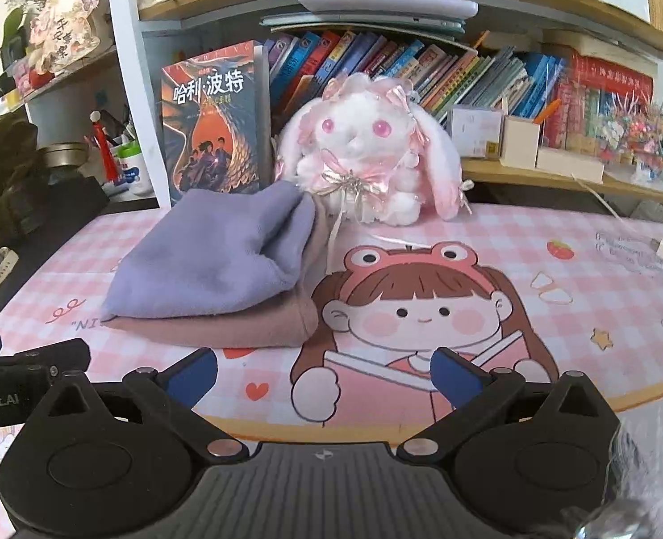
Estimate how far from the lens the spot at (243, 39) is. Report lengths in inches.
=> About 21.3 in
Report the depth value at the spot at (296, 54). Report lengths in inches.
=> About 15.9 in
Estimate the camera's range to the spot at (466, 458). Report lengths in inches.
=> About 2.0 in
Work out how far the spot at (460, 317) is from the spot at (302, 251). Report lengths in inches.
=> About 5.4 in
